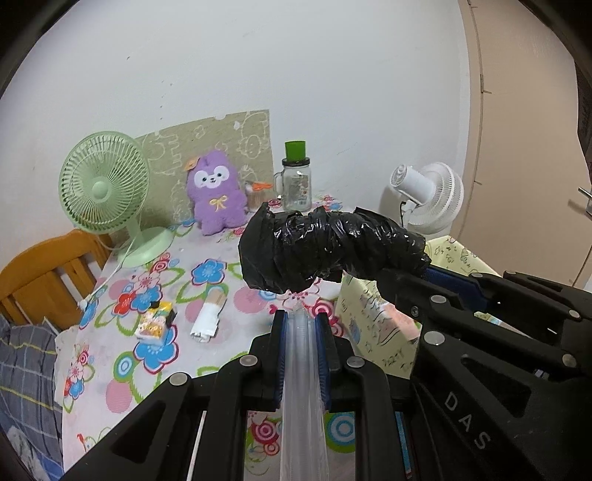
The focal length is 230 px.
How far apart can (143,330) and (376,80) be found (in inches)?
37.62

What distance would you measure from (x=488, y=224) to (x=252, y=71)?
124.9cm

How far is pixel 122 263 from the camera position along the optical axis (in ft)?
1.458

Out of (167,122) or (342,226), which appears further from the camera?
(167,122)

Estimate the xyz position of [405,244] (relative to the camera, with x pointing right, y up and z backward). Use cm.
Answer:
(5.6, 0.8, -11.1)

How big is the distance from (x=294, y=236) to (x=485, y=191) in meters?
1.257

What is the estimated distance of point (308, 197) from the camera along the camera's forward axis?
0.589m

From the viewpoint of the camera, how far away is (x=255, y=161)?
62.4 centimetres

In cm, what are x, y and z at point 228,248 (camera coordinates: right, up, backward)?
(-15.4, 2.3, -48.4)

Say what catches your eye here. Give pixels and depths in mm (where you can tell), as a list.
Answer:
- snack pack (155, 324): 283 mm
- purple plush (218, 200): 515 mm
- clear plastic strip (302, 370)
- flowered table (122, 400)

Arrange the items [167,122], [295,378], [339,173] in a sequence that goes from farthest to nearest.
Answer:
1. [339,173]
2. [167,122]
3. [295,378]

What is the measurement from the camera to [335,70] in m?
0.533

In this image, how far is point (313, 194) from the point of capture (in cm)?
71.1

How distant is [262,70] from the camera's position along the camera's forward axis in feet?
1.550

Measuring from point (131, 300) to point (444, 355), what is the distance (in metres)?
0.484

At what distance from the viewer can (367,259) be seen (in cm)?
11.7

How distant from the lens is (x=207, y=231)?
0.530 meters

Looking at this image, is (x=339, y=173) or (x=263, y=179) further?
(x=339, y=173)
